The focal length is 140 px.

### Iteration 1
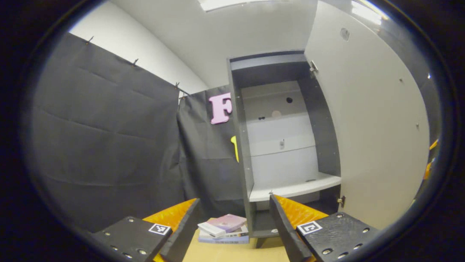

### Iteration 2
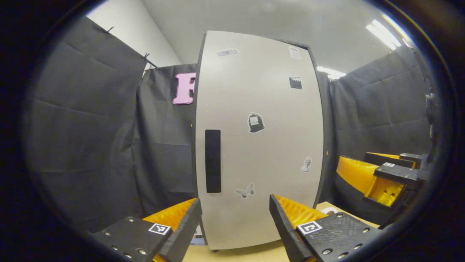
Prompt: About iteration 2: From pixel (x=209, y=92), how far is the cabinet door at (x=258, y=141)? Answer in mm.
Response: Close to 209 mm.

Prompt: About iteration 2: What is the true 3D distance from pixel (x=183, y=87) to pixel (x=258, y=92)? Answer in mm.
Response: Around 925 mm.

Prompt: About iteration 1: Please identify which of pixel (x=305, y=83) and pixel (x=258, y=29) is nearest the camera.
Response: Should be pixel (x=305, y=83).

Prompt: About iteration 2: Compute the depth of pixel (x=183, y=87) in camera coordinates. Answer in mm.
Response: Pixel (x=183, y=87) sits about 1096 mm away.

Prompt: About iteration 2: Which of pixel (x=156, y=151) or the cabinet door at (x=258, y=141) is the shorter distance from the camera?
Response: The cabinet door at (x=258, y=141) sits closer.

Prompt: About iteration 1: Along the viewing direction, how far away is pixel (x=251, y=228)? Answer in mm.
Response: It's about 403 mm away.

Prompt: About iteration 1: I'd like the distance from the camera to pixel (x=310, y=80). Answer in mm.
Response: Close to 569 mm.

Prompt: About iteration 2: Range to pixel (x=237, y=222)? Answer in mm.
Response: Somewhere near 352 mm.

